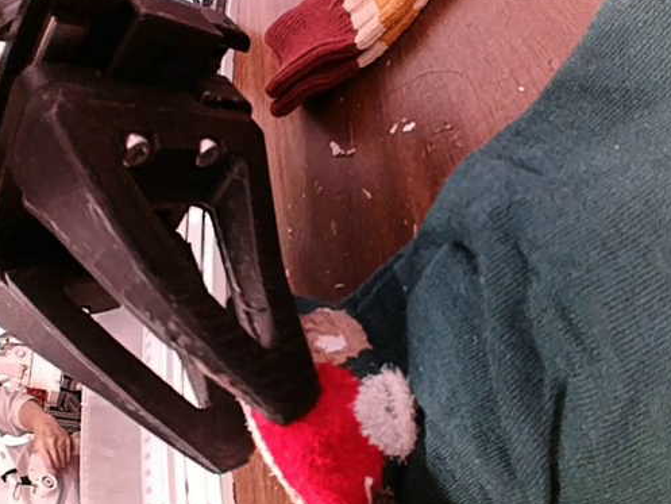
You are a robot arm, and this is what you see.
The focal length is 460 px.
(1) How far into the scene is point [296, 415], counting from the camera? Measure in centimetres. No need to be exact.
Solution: 8
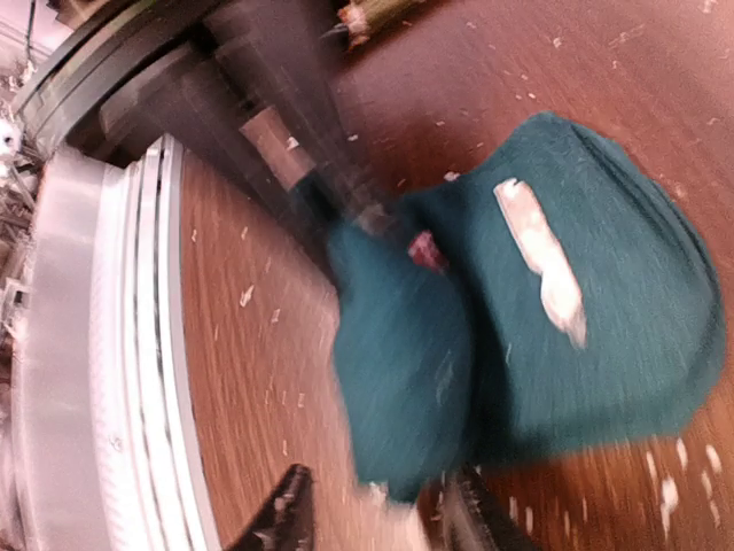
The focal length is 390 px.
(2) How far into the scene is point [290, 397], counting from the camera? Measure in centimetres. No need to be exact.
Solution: 15
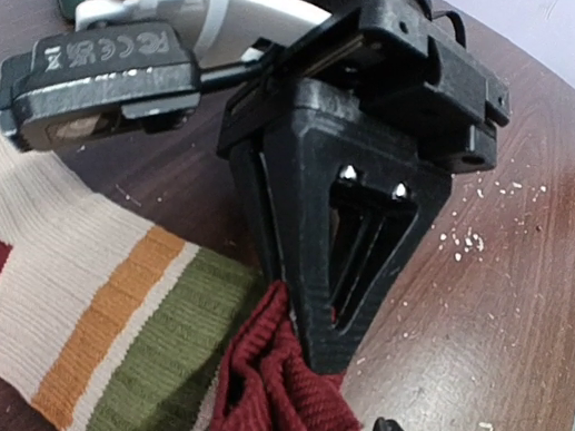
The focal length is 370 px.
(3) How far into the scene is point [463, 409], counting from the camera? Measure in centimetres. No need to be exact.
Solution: 13
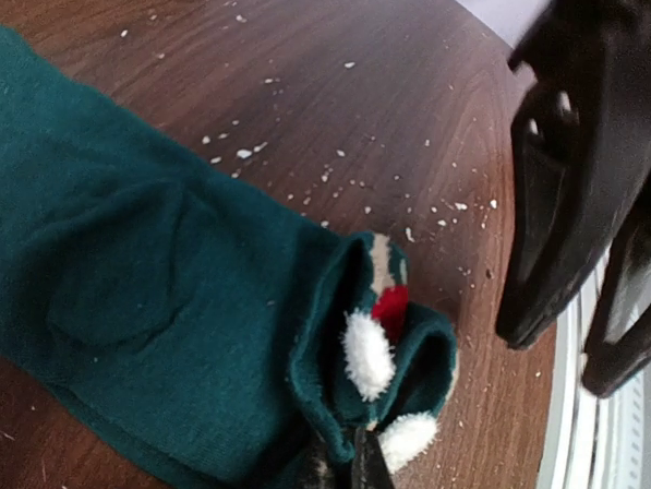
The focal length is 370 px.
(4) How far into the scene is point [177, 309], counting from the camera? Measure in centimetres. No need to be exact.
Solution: 9
